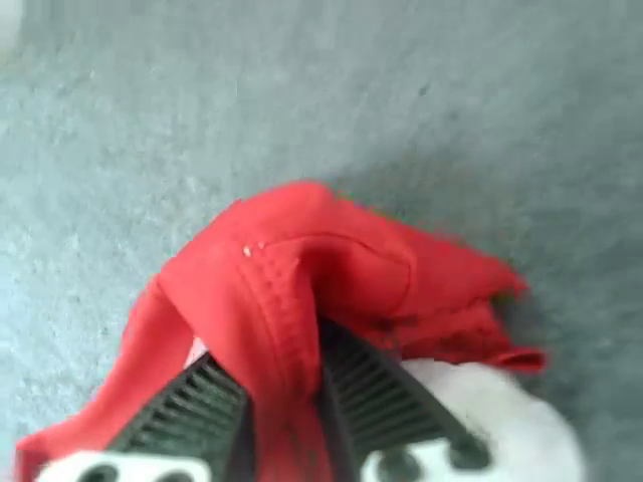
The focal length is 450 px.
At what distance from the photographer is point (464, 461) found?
7.2 centimetres

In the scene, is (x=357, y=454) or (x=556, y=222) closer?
(x=357, y=454)

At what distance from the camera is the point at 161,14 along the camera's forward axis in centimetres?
32.3

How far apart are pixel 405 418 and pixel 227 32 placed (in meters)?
0.287

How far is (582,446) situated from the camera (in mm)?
201

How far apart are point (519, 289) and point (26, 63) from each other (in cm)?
39.5

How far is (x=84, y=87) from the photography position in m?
0.335

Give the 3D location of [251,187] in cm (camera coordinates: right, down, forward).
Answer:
(-4.2, -3.4, 27.7)

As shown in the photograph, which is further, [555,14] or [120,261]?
[120,261]

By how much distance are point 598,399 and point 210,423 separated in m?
0.189

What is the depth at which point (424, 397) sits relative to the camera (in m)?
0.092

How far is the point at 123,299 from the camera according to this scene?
0.962 feet

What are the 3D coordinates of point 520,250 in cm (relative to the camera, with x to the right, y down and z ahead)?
(9.8, 0.4, 22.3)

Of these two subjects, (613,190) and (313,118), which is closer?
(613,190)

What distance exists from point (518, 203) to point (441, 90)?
0.075 m

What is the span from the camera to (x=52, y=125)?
339 millimetres

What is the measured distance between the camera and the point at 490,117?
23.9 cm

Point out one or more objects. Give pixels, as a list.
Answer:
- crumpled red shirt [302,261]
- white shirt [492,423]
